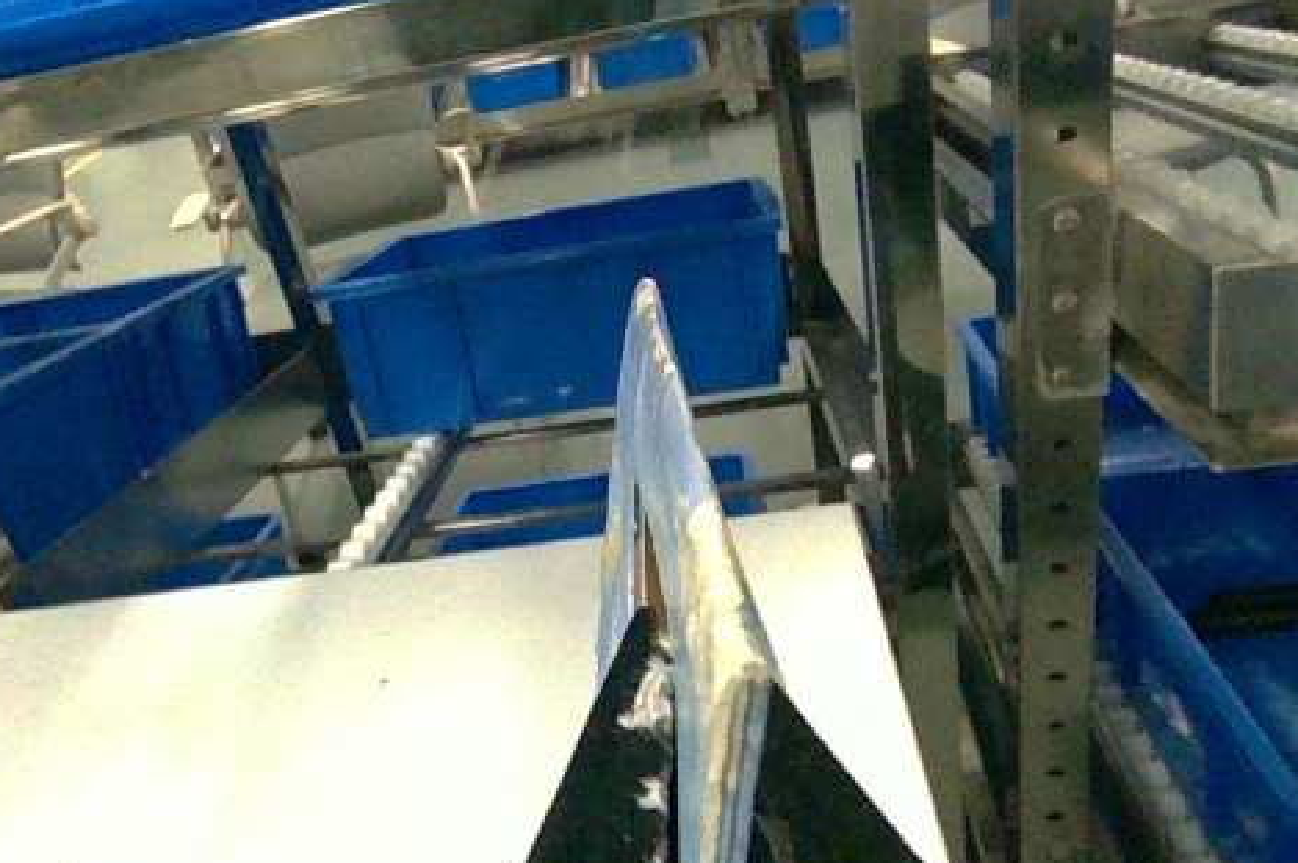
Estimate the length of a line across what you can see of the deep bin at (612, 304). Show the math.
Real span: about 42.7 cm
Edge pixels: (341, 348), (781, 278)
Apparent span = sqrt((781 - 341)^2 + (348 - 278)^2) = 446 px
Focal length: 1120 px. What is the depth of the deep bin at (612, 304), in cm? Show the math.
Distance from the camera = focal length * real span / apparent span = 1120 * 42.7 / 446 = 107.2 cm
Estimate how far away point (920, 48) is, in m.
0.559
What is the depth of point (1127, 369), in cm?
60.9
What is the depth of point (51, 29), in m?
0.553
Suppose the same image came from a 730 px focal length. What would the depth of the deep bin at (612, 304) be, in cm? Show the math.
Distance from the camera = focal length * real span / apparent span = 730 * 42.7 / 446 = 69.9 cm
